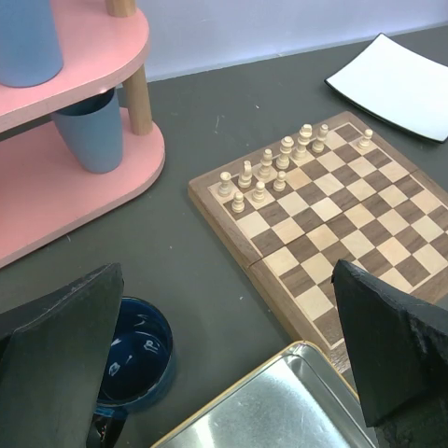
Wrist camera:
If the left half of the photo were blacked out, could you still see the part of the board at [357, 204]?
Yes
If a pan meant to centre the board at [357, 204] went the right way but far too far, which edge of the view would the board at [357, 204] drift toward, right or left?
Left
